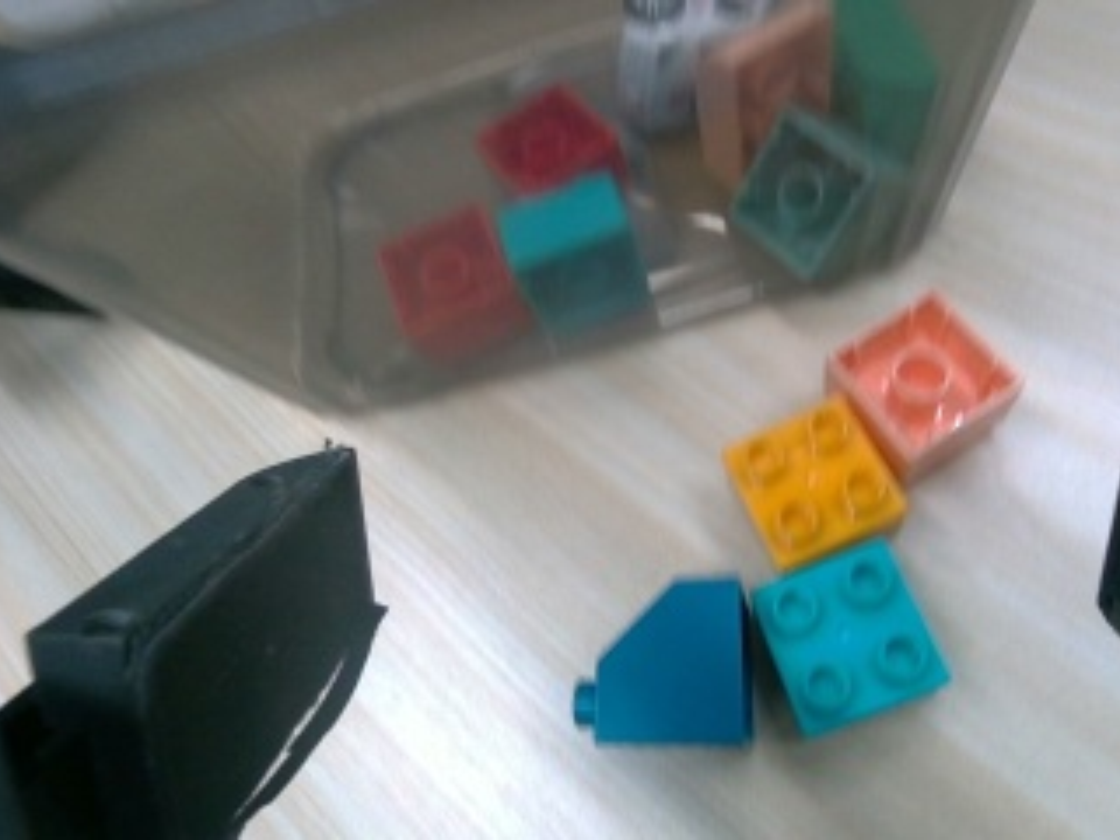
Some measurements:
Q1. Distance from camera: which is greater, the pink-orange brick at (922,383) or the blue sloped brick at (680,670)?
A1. the pink-orange brick

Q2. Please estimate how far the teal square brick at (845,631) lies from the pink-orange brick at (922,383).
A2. 6.0 centimetres

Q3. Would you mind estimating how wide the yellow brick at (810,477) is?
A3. 3.3 centimetres

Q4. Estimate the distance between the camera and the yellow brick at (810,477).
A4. 17.2 centimetres

